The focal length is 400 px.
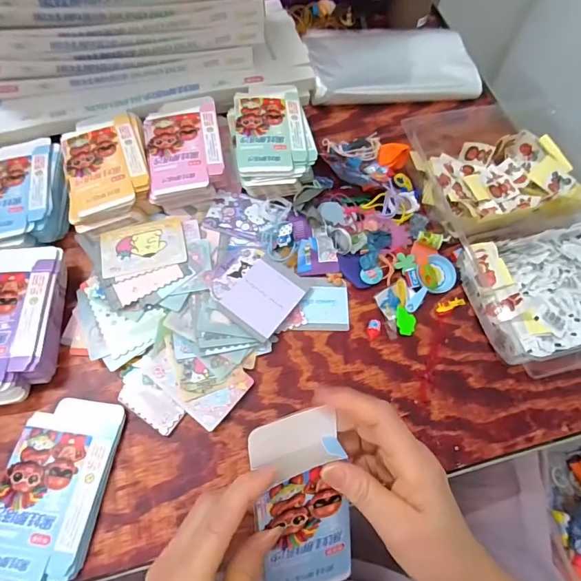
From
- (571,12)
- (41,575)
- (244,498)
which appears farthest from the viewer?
(571,12)

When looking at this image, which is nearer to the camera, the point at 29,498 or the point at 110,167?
the point at 29,498

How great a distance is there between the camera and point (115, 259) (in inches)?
16.97

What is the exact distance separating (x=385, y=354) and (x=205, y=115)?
0.356m

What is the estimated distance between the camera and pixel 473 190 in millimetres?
513

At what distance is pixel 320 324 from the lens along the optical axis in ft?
1.423

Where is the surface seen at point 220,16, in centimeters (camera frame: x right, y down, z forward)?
(-8.1, -31.6, 46.5)

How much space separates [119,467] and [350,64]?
600 millimetres

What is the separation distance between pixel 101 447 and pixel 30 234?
23.9 centimetres

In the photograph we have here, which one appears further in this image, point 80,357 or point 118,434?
point 80,357

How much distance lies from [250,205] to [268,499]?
329 mm

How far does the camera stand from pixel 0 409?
1.245ft

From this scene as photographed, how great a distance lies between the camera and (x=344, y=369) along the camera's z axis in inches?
16.31

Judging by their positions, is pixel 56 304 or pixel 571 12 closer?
pixel 56 304

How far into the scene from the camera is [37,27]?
0.429 m

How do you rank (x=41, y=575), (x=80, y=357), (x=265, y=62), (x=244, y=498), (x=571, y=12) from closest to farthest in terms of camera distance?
1. (x=244, y=498)
2. (x=41, y=575)
3. (x=80, y=357)
4. (x=265, y=62)
5. (x=571, y=12)

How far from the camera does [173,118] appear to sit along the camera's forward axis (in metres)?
0.497

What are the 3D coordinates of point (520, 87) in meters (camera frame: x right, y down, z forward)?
(0.573, -0.506, 1.003)

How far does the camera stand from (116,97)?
0.520 metres

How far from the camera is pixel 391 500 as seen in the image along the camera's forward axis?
25.1 centimetres

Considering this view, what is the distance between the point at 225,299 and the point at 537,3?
98.9cm

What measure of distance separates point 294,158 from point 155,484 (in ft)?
1.235

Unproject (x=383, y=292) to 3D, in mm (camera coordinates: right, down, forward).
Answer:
(103, 2, 448)
